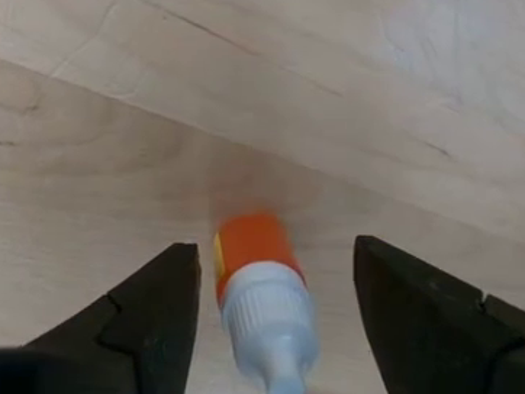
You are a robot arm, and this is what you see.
lateral correction for the white cap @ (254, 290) = left by 0.7 centimetres
